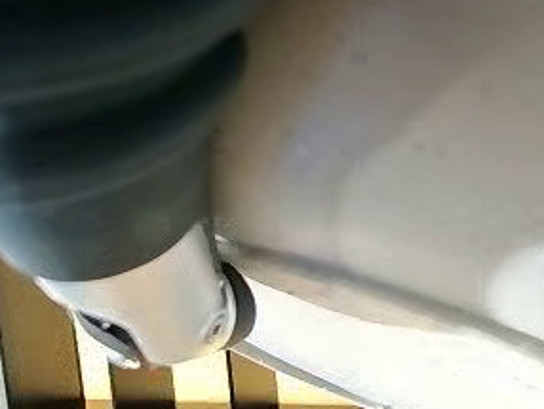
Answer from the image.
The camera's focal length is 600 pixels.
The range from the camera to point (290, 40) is 80 millimeters.
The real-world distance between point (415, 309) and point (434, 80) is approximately 33 millimeters.
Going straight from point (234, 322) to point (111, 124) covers 55 millimeters.
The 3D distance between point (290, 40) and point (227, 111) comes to 13 millimeters.
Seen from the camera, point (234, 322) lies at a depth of 113 millimeters.
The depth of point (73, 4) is 58 millimeters.
